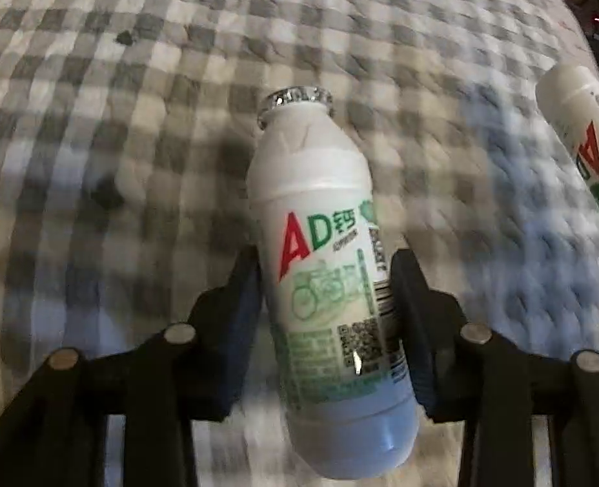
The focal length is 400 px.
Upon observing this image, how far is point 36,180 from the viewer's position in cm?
14.9

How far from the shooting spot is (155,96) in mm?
173

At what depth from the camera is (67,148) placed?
0.156m

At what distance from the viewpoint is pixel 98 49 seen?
16.8 cm

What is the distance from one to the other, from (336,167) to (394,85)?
13.4 centimetres

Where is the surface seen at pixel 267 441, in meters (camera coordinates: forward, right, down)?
(0.155, -0.014, 0.085)

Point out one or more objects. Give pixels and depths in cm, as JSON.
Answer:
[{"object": "white bottle", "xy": [327, 245], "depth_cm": 9.9}, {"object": "grey-and-white checked table", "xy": [148, 26], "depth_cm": 17.8}]

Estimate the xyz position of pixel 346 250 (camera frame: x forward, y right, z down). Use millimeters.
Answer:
(100, 12, 2)

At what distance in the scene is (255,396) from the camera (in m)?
0.159

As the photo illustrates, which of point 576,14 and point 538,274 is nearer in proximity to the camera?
point 538,274

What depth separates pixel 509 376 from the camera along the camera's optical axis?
0.065m

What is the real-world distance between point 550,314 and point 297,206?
18.2cm

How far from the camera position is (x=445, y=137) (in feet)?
0.682

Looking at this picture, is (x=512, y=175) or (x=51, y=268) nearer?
(x=51, y=268)

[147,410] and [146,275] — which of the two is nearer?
[147,410]

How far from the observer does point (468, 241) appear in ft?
0.643

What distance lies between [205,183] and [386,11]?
16.4 centimetres

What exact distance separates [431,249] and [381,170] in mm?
48
